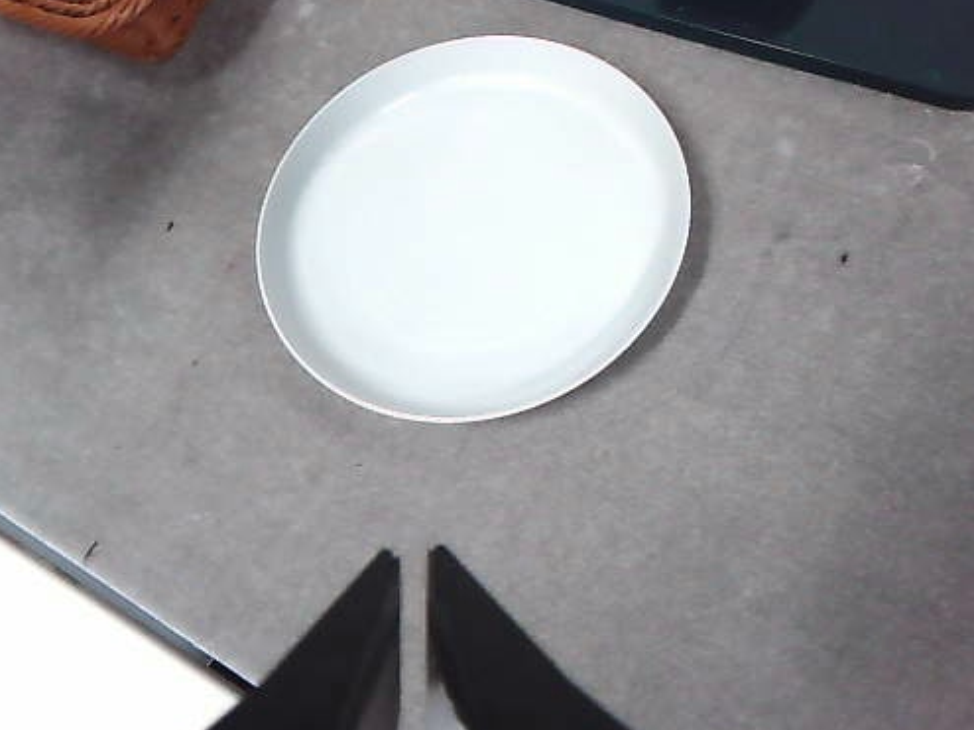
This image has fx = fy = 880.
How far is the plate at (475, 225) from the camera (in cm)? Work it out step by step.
Actual size ≈ 18.6 cm
Edges: (260, 282), (688, 175)
Size in pixels = √((688 − 260)² + (282 − 175)²) = 441 px
Distance = focal length × actual size ÷ size in pixels = 880 × 18.6 ÷ 441 = 37.1 cm
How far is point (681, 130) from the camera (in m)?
0.39
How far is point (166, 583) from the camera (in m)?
0.37
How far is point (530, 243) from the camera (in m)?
0.38
